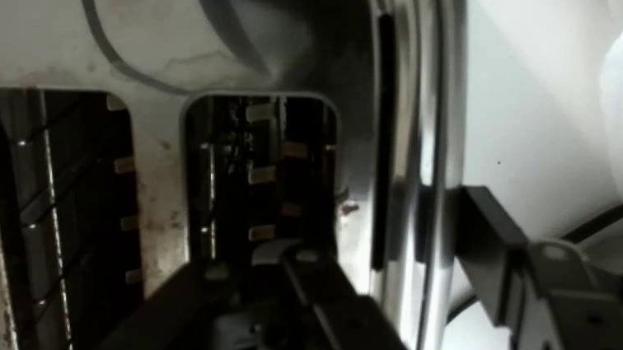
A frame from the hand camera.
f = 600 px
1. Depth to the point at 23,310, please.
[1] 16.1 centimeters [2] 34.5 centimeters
1
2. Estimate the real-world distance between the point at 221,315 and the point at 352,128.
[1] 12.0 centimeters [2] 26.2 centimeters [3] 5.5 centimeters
3
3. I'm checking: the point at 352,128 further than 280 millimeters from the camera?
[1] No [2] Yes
1
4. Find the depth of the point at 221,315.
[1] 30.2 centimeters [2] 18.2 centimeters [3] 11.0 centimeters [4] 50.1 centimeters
3
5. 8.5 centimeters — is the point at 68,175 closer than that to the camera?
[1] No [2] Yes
1
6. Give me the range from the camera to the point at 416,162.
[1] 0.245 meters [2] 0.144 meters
2
